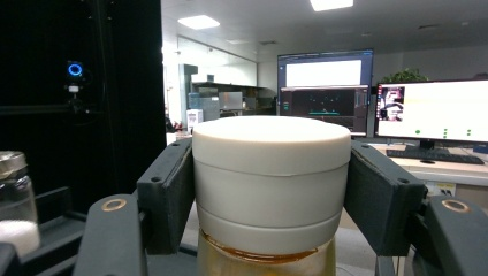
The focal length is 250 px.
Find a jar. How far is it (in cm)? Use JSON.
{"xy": [16, 196], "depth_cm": 21.7}
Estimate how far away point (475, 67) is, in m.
4.628
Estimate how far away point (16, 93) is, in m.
1.014
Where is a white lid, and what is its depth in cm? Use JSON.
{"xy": [273, 173], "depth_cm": 6.6}
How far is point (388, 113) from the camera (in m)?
1.473
